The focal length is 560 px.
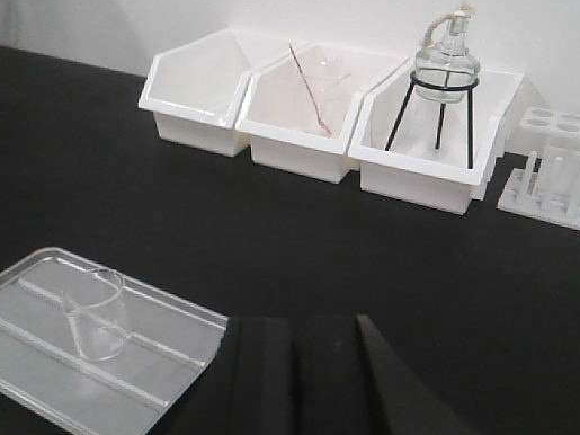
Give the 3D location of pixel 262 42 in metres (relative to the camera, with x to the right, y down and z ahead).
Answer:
(-0.044, -0.287, 0.912)

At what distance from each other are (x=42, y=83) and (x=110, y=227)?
0.552 metres

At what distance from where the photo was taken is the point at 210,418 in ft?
0.278

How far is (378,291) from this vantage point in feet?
1.763

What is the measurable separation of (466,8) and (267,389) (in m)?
0.652

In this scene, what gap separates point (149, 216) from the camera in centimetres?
64.3

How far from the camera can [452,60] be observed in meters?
0.658

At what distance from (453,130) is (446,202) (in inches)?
6.66

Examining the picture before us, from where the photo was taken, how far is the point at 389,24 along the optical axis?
809 mm

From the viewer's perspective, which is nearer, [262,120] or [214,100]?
[262,120]

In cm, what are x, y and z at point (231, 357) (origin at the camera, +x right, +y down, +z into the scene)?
(-1.0, 2.5, 10.0)

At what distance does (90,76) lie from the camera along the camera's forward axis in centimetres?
108.2

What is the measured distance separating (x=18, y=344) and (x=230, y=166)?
365 millimetres

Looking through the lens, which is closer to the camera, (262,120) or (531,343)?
(531,343)

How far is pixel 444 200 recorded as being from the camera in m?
0.655

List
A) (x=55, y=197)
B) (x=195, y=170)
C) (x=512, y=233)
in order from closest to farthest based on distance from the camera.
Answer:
(x=512, y=233) < (x=55, y=197) < (x=195, y=170)

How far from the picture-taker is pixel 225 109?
35.84 inches

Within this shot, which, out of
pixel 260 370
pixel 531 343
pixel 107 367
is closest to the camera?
pixel 260 370

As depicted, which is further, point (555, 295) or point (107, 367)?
point (555, 295)

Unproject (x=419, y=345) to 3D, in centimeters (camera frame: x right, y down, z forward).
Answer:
(11.1, 10.9, 47.8)

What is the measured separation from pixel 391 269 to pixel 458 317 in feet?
0.280

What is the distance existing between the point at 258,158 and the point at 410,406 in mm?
682

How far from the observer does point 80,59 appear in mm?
1138
